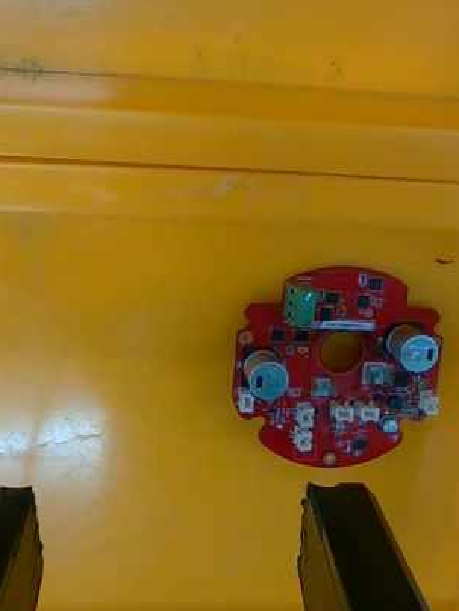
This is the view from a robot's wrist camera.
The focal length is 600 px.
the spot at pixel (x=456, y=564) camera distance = 13.4 inches
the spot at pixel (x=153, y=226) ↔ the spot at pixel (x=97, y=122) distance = 3.3 inches
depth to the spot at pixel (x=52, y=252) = 9.4 inches
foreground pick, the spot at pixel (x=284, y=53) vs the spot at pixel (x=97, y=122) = the spot at pixel (x=97, y=122)
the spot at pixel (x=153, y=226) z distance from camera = 9.4 inches
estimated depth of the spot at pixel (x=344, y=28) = 8.5 inches
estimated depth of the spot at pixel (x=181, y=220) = 9.4 inches
